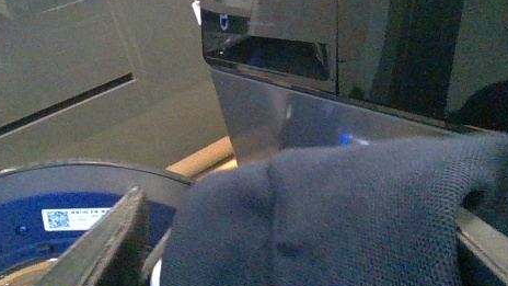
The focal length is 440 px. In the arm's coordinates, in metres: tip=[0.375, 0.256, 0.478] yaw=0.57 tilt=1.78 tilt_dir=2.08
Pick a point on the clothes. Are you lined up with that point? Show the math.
Clothes: pixel (353, 265)
Spot straight below the gripper: (276, 232)
Gap right in the image ~ 0.014 m
Gap up in the image ~ -0.019 m
Image right, in the arm's axes = (cos(yaw), sin(yaw)) = (cos(0.57), sin(0.57)) = (0.842, 0.540)
Image up, in the arm's axes = (-sin(yaw), cos(yaw)) = (-0.540, 0.842)
Move = gap right * image right + gap up * image up = 0.014 * (0.842, 0.540) + (-0.019) * (-0.540, 0.842) = (0.022, -0.008) m
Goal = tip + move = (0.375, 0.256) + (0.022, -0.008) = (0.397, 0.248) m
Length of the move = sqrt(0.022**2 + (-0.008)**2) = 0.023 m
Lined up (within 0.02 m)? 0.023 >= 0.02, so no
